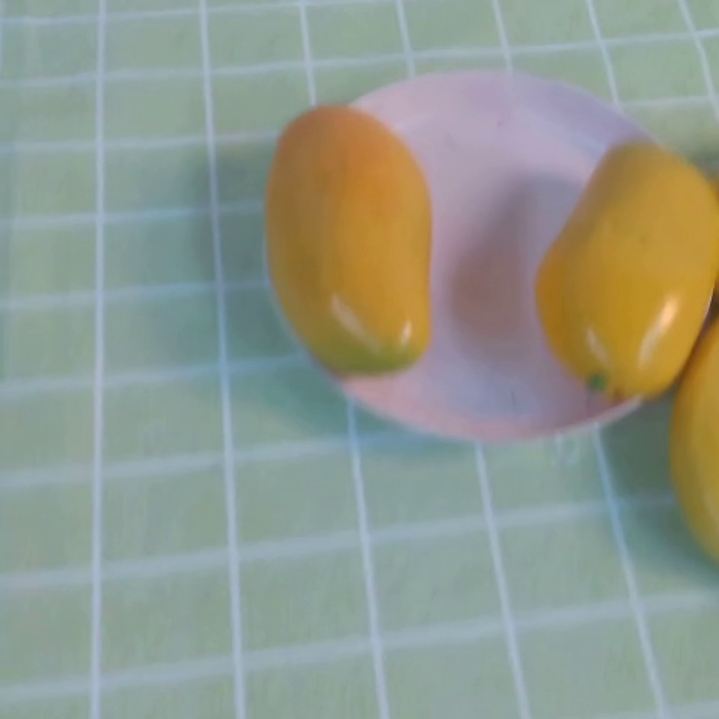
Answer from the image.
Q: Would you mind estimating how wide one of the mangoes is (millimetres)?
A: Something like 61 mm.
